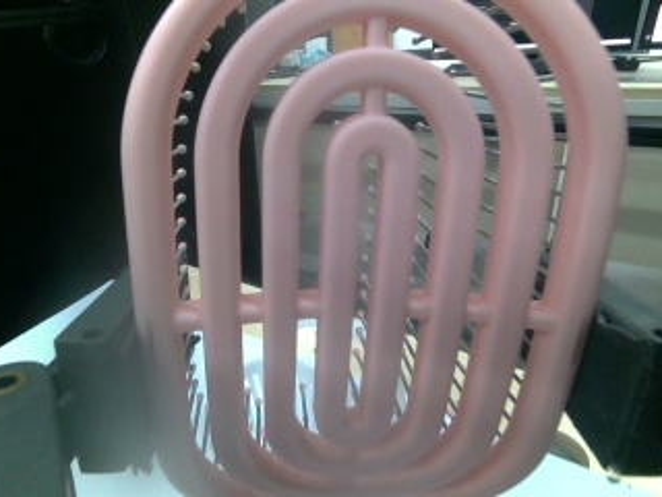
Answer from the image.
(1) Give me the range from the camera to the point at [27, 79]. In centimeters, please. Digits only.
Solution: 122.6
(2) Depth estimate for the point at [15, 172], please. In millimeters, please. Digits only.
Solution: 1234
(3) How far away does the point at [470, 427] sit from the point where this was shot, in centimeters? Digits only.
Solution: 7.9
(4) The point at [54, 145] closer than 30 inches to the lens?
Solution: No.
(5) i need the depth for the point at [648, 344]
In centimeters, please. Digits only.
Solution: 6.9
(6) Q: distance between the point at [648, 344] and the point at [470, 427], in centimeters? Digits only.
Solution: 3.0
